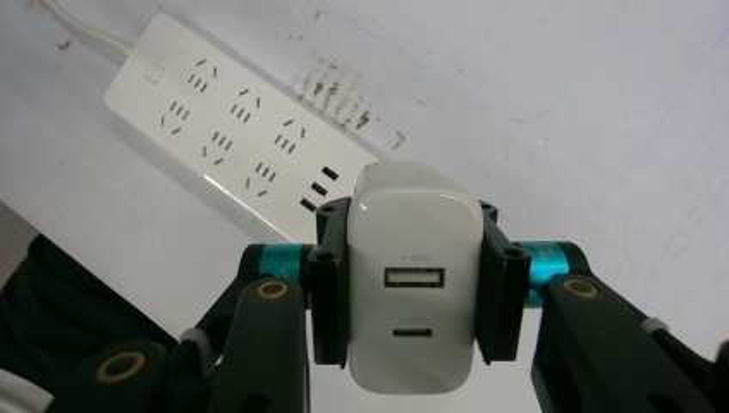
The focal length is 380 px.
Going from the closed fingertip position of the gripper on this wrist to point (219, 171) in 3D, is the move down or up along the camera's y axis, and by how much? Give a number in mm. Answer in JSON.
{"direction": "up", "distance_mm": 33}

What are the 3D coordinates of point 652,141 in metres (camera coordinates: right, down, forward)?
(0.216, -0.048, 0.277)

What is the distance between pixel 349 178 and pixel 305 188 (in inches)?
1.33

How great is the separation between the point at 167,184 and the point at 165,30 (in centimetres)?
12.2

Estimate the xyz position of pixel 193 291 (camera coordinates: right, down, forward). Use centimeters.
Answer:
(-14.2, 7.1, 31.0)

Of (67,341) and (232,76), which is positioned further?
(67,341)

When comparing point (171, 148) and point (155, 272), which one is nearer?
point (171, 148)

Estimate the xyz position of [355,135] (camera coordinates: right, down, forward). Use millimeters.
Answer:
(-7, -57, 299)

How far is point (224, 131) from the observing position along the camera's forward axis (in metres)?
0.280

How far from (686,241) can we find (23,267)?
54.3 centimetres

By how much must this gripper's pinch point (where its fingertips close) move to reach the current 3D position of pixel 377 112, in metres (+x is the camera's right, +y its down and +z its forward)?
(0.002, -0.081, 0.186)

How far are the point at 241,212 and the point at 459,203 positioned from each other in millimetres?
256

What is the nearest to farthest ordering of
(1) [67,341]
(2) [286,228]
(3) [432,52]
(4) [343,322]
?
(4) [343,322]
(2) [286,228]
(3) [432,52]
(1) [67,341]

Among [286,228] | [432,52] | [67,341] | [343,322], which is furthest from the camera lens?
[67,341]

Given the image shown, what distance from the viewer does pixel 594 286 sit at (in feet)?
0.237

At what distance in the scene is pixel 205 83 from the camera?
0.282 m

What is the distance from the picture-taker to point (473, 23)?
0.959ft

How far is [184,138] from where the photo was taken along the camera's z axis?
0.928ft

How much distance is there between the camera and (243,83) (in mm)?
280

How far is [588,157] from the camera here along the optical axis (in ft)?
0.924

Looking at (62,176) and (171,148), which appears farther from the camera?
(62,176)

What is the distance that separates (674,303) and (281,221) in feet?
0.972

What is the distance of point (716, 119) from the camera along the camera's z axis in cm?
27.3

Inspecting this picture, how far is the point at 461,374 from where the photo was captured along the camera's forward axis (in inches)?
3.68

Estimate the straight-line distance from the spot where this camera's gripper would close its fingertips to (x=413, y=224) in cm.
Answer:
2.9

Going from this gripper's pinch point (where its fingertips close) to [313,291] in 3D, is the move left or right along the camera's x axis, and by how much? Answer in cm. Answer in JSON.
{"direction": "left", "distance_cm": 2.0}

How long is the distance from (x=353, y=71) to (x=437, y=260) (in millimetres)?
247
